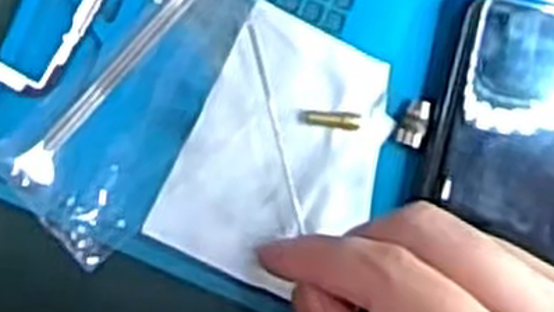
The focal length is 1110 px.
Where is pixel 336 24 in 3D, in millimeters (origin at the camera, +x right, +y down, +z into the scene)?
(20, -44, 373)

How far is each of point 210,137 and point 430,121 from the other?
0.07 meters

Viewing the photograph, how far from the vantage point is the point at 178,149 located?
36.7cm

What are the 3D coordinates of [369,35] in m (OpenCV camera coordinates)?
(0.031, -0.040, 0.375)

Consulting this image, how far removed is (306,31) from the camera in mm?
371

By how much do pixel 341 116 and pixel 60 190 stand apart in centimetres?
9.6

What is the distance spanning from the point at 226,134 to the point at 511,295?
0.11 meters

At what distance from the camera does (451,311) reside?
299 millimetres

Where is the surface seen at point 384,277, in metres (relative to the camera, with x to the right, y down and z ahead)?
(0.028, 0.033, 0.305)

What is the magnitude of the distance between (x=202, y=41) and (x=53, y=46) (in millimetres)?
49

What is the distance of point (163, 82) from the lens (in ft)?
1.19

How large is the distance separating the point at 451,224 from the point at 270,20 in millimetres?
94

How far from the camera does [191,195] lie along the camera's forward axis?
1.211 feet

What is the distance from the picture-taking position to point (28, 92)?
35.5 centimetres

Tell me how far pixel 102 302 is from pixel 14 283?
1.20 inches

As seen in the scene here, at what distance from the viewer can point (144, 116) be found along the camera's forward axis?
36.4cm

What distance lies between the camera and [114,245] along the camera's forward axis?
0.37 m

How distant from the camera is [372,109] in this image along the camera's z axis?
375mm
